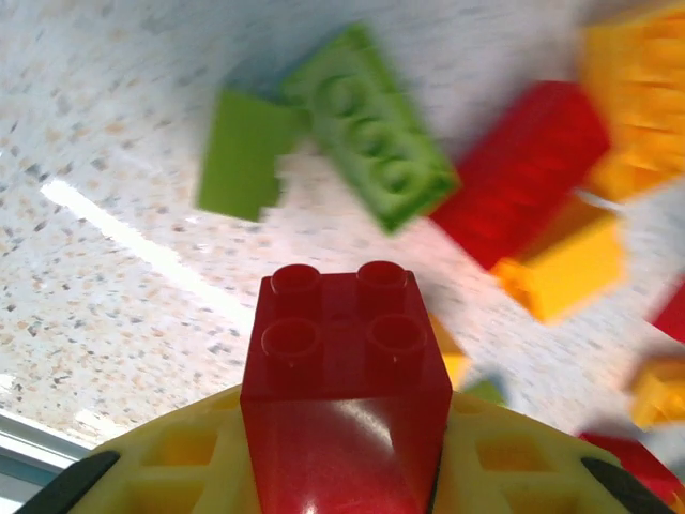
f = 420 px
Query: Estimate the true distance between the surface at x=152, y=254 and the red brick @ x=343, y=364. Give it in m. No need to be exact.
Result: About 0.11 m
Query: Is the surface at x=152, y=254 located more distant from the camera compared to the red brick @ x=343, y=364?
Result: Yes
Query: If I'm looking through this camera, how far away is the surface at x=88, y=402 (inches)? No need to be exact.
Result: About 6 in
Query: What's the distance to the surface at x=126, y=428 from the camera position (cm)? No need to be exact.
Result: About 17 cm
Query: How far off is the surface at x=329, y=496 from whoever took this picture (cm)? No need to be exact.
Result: About 7 cm
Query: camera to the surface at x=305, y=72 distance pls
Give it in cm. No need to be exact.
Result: About 12 cm
